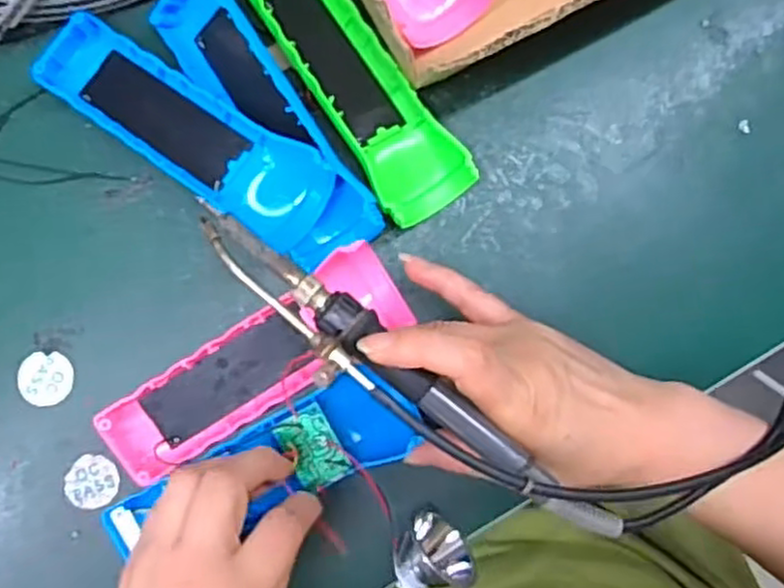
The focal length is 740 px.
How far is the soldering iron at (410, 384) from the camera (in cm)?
28.7
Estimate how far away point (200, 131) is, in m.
0.35
